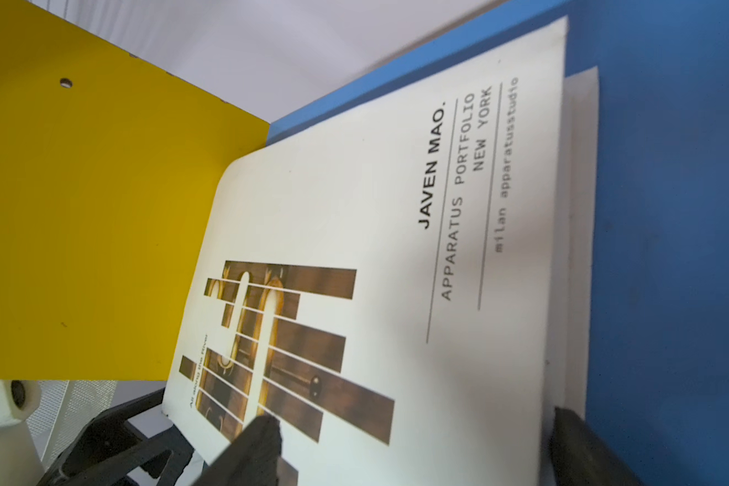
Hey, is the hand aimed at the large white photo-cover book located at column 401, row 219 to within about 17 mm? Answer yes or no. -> No
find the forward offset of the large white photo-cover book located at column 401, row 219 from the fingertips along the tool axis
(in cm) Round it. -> 6 cm
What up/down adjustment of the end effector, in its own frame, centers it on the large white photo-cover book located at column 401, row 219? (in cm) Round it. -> Up 3 cm
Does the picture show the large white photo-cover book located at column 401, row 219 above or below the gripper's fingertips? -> Above
